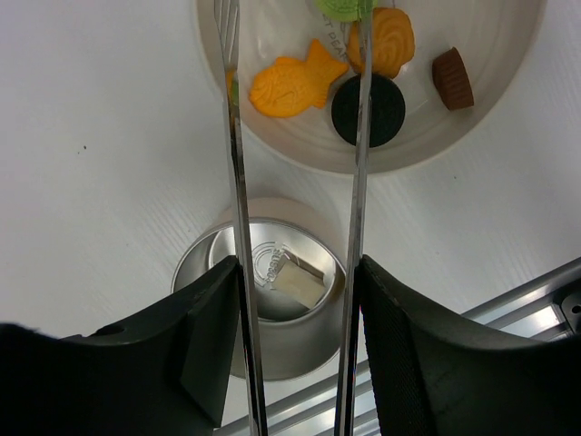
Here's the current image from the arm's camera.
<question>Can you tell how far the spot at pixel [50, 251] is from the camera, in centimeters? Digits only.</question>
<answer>29.1</answer>
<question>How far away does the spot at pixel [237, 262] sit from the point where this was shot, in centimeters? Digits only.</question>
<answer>13.9</answer>
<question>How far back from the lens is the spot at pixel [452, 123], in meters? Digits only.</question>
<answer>0.229</answer>
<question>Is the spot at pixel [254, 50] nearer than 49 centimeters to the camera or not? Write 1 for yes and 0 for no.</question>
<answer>1</answer>
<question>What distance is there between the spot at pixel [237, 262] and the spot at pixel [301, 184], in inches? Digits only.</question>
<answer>5.2</answer>
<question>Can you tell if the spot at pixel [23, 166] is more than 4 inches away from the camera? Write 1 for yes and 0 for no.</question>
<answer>1</answer>
